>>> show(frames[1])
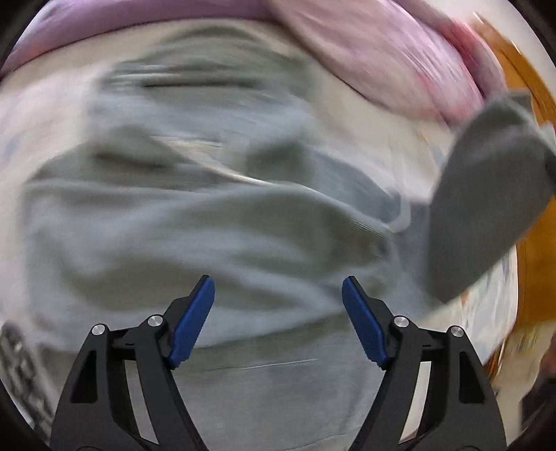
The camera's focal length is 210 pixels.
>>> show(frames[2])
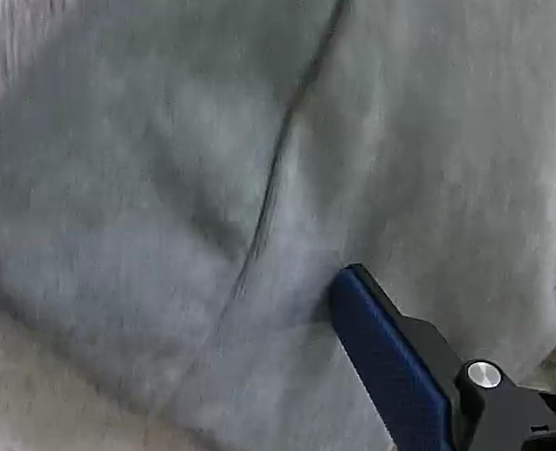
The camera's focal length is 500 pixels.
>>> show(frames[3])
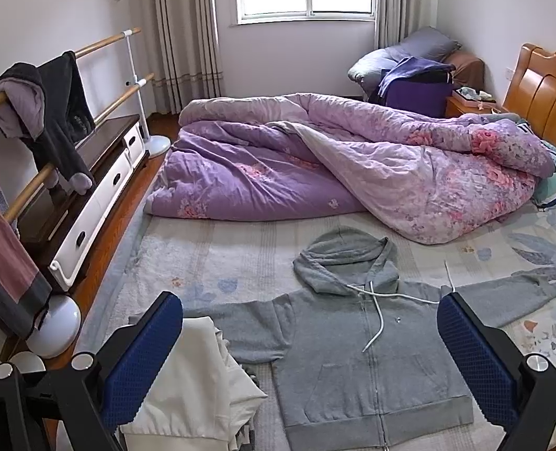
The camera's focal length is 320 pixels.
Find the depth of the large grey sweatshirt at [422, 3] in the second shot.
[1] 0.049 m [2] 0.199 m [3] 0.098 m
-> 3
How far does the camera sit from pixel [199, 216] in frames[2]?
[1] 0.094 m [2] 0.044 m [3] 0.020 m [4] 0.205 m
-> 1
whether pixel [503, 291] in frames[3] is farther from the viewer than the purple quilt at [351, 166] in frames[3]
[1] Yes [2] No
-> 2
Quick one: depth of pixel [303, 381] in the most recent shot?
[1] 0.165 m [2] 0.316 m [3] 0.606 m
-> 3
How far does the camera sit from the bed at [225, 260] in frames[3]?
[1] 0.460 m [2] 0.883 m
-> 2
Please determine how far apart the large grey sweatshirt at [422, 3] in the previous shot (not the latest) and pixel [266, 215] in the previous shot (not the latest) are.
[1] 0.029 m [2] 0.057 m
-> 2
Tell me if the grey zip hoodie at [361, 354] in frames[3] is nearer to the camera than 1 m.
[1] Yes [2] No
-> 1
